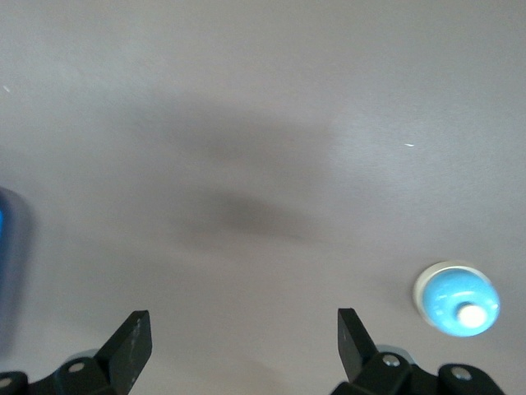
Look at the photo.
Fingertips: closer than 80 mm to the pale blue dome bell at (x=455, y=298)? True or false?

False.

